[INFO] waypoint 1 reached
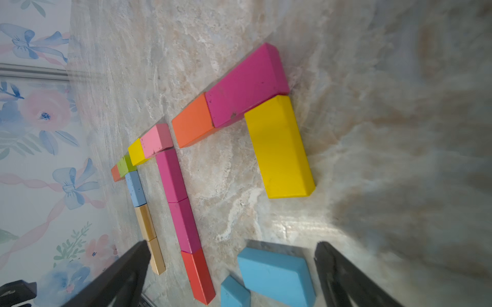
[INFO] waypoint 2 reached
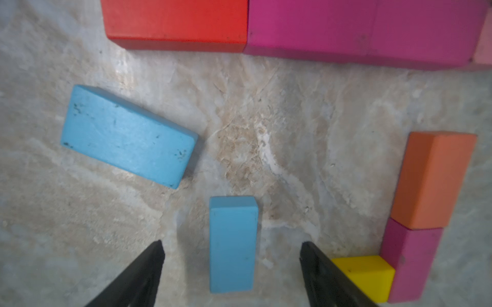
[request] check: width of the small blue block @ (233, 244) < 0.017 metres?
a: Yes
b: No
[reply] b
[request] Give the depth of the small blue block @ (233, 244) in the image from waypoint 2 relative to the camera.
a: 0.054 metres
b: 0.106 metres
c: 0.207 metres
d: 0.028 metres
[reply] b
